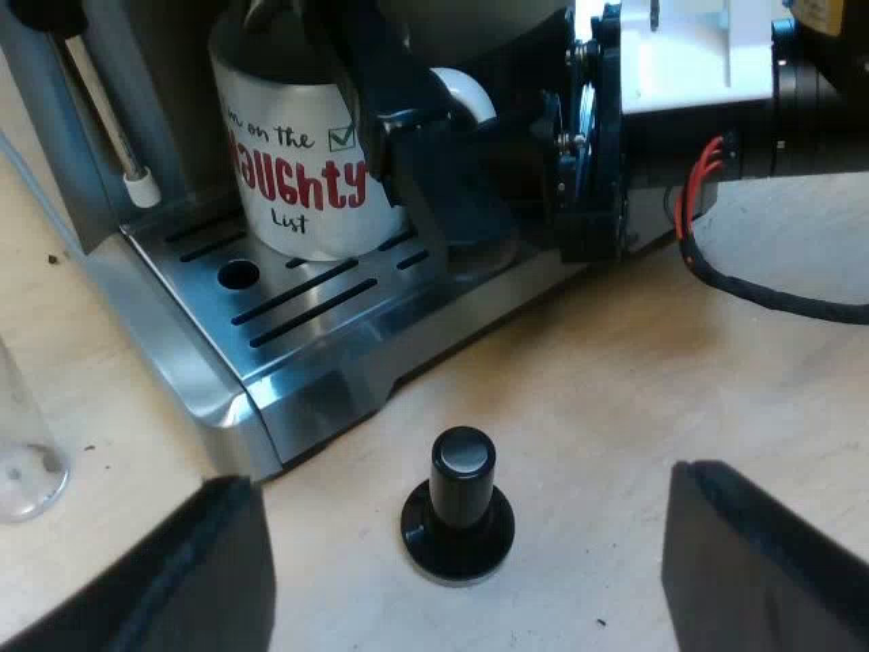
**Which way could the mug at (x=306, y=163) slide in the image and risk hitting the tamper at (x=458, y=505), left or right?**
right

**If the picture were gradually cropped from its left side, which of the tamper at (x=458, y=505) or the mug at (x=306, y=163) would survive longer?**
the tamper

